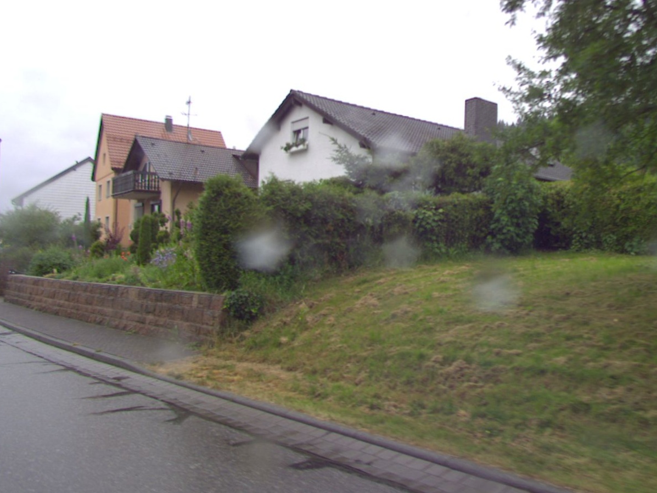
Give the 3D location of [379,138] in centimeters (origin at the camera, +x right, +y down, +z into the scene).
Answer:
(180, -365, 1891)

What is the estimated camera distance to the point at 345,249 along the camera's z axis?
1089 centimetres

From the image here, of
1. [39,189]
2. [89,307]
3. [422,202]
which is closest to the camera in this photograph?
[422,202]

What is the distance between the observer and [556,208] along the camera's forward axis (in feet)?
47.6

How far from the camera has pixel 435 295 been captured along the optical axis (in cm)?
846

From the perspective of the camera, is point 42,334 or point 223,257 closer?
point 223,257

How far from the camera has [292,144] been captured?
23295 millimetres

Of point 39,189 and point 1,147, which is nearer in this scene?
point 1,147

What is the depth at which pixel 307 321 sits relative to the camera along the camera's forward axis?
8.71 meters

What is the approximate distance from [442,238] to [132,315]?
22.3 feet

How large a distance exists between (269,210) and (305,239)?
3.04 feet

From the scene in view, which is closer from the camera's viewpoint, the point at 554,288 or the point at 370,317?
the point at 554,288

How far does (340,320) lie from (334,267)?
7.30ft

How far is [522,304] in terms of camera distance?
718 cm

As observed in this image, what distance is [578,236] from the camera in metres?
14.2

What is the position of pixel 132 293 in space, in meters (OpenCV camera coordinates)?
(-3.93, 0.92, 11.72)

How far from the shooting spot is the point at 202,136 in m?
51.4

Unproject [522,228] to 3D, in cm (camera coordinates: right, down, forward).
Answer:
(484, -43, 1322)

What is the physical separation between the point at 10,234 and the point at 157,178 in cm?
1120

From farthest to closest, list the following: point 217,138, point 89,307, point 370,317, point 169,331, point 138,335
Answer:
point 217,138 → point 89,307 → point 138,335 → point 169,331 → point 370,317

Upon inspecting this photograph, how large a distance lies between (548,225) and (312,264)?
29.8ft

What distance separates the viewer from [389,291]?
911 cm

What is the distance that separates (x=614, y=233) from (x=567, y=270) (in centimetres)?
540
